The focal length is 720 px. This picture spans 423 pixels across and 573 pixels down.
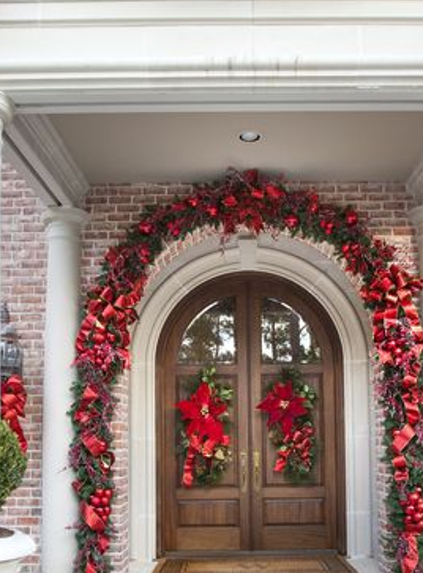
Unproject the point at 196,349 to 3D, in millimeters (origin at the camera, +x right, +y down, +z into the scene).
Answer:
(-138, 610, 6916)

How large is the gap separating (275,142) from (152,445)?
2869 mm

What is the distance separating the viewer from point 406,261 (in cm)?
607

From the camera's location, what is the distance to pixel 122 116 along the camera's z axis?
192 inches

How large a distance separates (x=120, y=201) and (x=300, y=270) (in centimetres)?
172

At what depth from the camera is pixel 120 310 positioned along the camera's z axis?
583 cm

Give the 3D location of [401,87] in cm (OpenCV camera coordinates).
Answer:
(104, -108, 394)

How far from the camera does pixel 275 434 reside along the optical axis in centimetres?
668

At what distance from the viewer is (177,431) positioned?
6746mm

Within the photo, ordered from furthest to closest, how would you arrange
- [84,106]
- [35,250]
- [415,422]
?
[35,250] → [415,422] → [84,106]

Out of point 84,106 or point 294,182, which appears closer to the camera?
point 84,106

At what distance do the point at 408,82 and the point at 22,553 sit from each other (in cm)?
303

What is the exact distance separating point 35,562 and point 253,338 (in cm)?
273

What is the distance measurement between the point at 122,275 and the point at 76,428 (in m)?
1.27

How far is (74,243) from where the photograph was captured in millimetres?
6132

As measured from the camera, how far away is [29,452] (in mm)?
6137

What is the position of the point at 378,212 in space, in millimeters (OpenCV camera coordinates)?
(1436, -634, 6165)

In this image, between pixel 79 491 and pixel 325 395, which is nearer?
pixel 79 491

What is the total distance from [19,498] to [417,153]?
4310mm

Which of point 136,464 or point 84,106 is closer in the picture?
point 84,106

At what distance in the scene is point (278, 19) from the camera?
3.93m

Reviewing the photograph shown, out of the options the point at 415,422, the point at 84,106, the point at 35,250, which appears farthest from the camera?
the point at 35,250

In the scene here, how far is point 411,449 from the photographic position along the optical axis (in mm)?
5482
